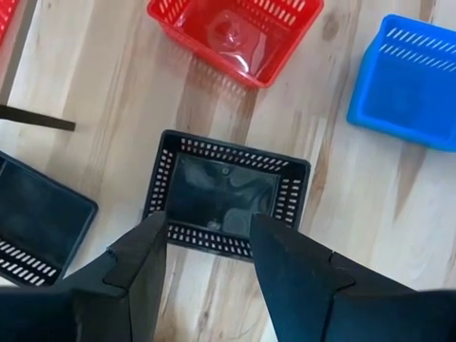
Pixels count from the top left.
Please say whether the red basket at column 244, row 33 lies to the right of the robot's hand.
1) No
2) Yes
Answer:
2) Yes
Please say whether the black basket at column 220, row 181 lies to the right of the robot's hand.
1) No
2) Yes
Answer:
2) Yes
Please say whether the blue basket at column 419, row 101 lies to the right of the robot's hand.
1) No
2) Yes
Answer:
2) Yes
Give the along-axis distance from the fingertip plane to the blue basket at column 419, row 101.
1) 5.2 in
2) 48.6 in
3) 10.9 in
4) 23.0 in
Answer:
3) 10.9 in
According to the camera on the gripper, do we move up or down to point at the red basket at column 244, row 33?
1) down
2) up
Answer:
2) up
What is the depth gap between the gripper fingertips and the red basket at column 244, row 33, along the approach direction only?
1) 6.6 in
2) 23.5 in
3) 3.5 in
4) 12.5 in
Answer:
4) 12.5 in
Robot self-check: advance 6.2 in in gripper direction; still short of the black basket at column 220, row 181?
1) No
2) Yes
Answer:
2) Yes
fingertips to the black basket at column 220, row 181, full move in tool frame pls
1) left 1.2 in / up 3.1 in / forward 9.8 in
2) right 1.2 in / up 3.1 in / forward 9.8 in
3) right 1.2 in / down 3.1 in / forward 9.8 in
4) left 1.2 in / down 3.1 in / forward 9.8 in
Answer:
3) right 1.2 in / down 3.1 in / forward 9.8 in
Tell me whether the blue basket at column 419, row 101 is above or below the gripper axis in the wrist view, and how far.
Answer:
Up 0.5 in
